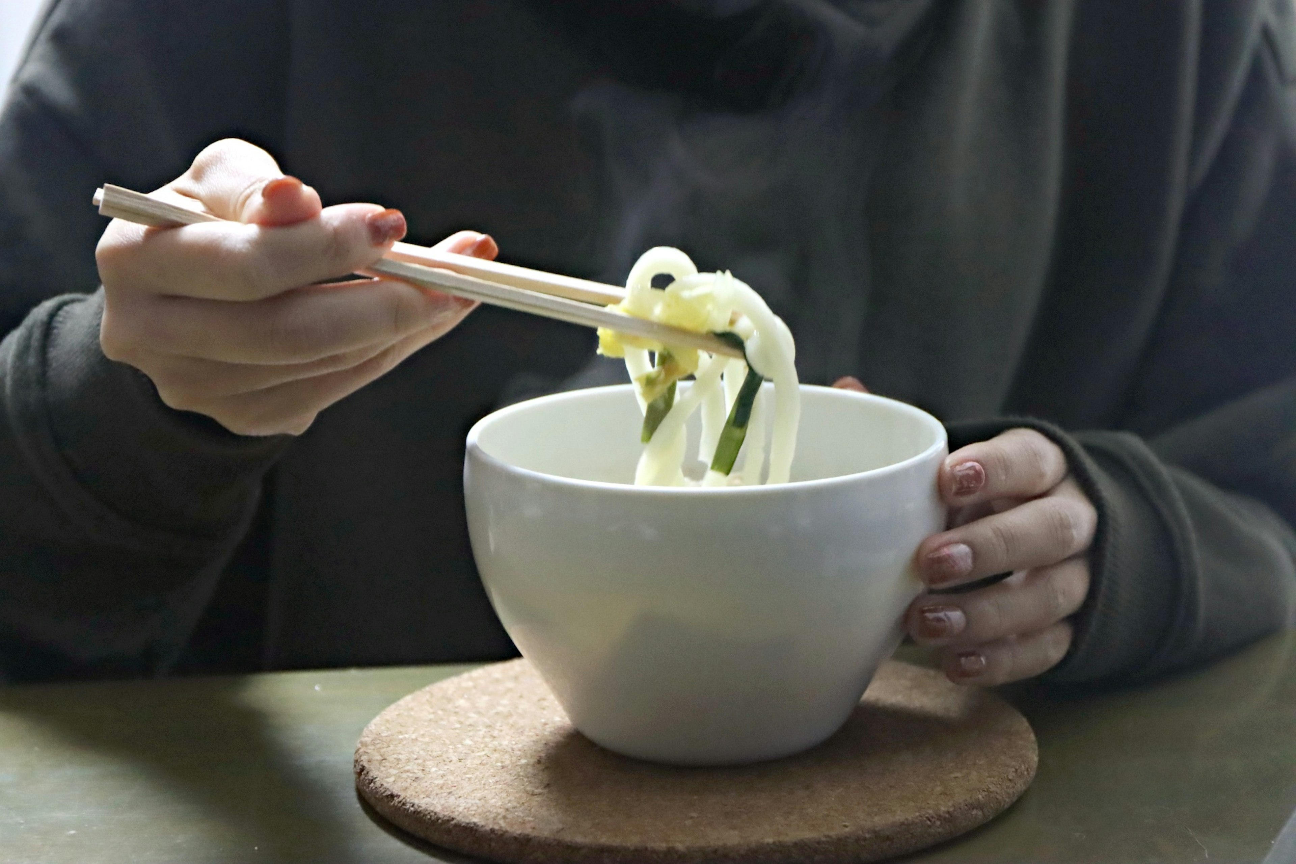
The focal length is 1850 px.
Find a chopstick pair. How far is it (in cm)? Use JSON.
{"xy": [458, 277], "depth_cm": 52.7}
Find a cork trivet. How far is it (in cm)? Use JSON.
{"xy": [656, 811], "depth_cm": 51.2}
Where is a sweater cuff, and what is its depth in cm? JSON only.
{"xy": [1116, 553], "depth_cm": 60.3}
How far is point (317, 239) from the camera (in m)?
0.510
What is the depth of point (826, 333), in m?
0.821
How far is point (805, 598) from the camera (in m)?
0.508
